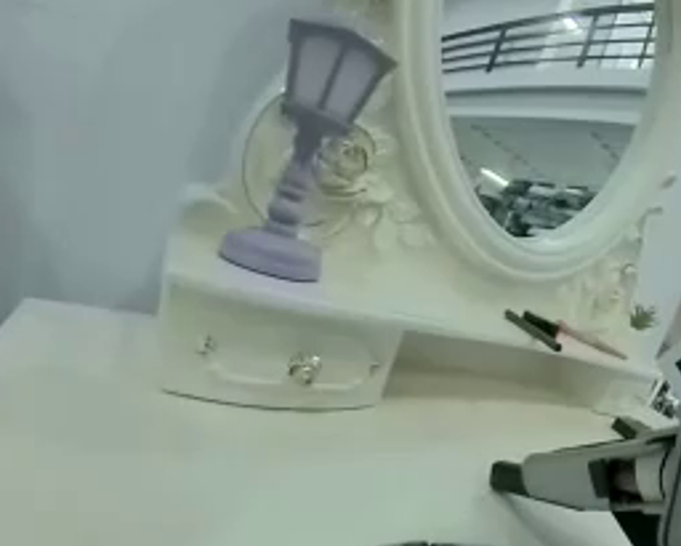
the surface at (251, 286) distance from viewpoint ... 24.8 centimeters
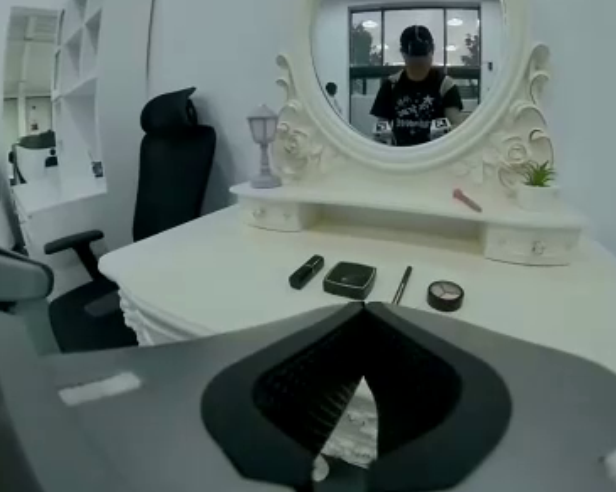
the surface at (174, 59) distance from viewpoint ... 85.0 centimeters
